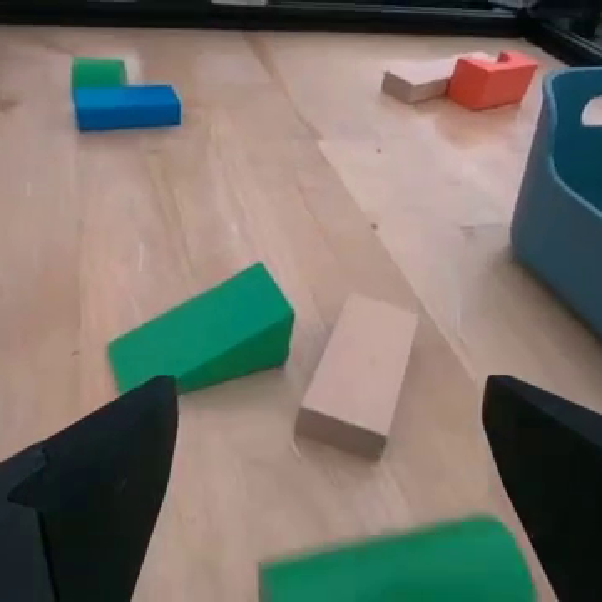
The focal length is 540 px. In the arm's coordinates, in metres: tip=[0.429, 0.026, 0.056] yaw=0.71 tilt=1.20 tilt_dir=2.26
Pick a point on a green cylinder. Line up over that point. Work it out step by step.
Green cylinder: at (398, 566)
Where the gripper would land: (300, 538)
Offset right in the picture ≈ 0.020 m
Offset up in the picture ≈ -0.016 m
Picture right, in the arm's axes = (cos(yaw), sin(yaw)) = (cos(0.71), sin(0.71)) = (0.758, 0.652)
Picture up, in the arm's axes = (-sin(yaw), cos(yaw)) = (-0.652, 0.758)
Move = offset right * picture right + offset up * picture up = 0.020 * (0.758, 0.652) + (-0.016) * (-0.652, 0.758) = (0.026, 0.001) m
Goal = tip + move = (0.429, 0.026) + (0.026, 0.001) = (0.455, 0.027) m
Distance to move = sqrt(0.026^2 + 0.001^2) = 0.026 m
Lined up before the move (within 0.02 m)? 0.026 >= 0.02, so no
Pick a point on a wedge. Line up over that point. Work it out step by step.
Wedge: at (199, 350)
Where the gripper would land: (300, 538)
Offset right in the picture ≈ -0.034 m
Offset up in the picture ≈ 0.057 m
Picture right, in the arm's axes = (cos(yaw), sin(yaw)) = (cos(0.71), sin(0.71)) = (0.758, 0.652)
Picture up, in the arm's axes = (-sin(yaw), cos(yaw)) = (-0.652, 0.758)
Move = offset right * picture right + offset up * picture up = -0.034 * (0.758, 0.652) + 0.057 * (-0.652, 0.758) = (-0.063, 0.021) m
Goal = tip + move = (0.429, 0.026) + (-0.063, 0.021) = (0.366, 0.047) m
Distance to move = sqrt((-0.063)^2 + 0.021^2) = 0.066 m
Lined up before the move (within 0.02 m)? 0.066 >= 0.02, so no
